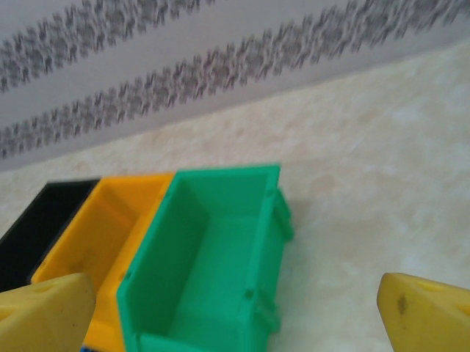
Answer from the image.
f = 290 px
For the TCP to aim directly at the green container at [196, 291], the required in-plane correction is 4.0 centimetres left and 16.4 centimetres down.
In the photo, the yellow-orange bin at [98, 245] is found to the left of the gripper.
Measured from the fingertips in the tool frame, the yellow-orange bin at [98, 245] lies 16.8 centimetres left, 15.6 centimetres down and 21.6 centimetres forward.
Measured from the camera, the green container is 30.1 centimetres away.
